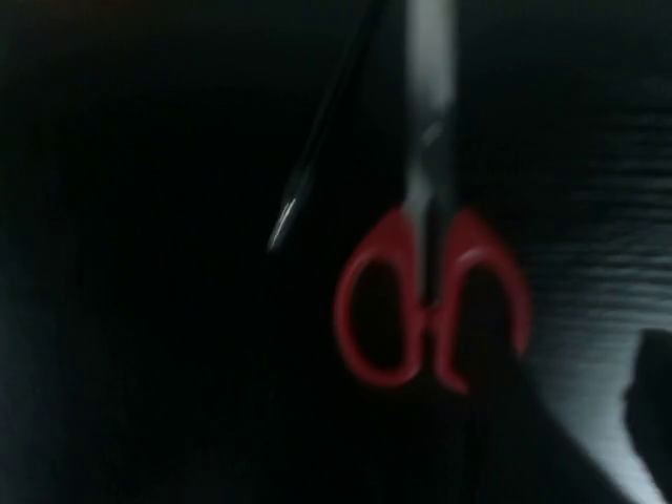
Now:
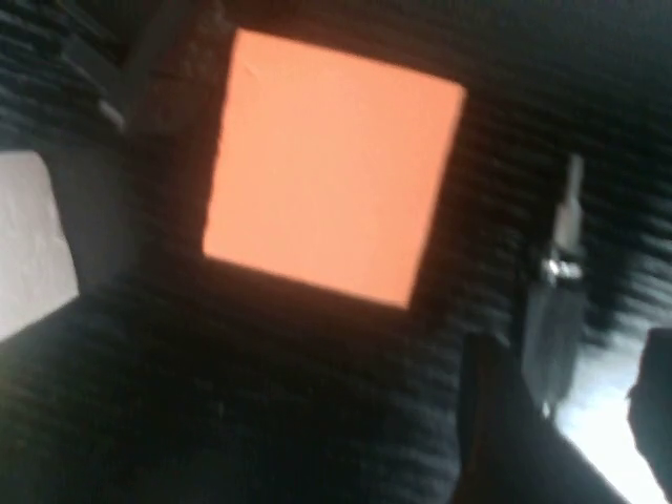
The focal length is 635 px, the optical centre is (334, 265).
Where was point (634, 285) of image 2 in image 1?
out of view
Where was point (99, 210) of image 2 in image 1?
out of view
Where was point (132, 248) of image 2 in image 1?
out of view
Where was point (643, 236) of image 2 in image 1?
out of view
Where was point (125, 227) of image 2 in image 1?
out of view
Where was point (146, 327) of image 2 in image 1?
out of view
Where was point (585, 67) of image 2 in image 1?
out of view
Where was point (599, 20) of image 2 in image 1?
out of view
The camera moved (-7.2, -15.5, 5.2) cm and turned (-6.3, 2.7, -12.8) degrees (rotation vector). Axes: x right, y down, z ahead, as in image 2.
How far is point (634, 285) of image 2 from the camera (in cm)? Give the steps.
Match in image 1: out of view, so can't triangulate
Depth by eye ≈ 16.8 cm
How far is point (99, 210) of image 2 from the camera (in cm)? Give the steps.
Match in image 1: out of view, so can't triangulate
Depth by eye ≈ 18.2 cm
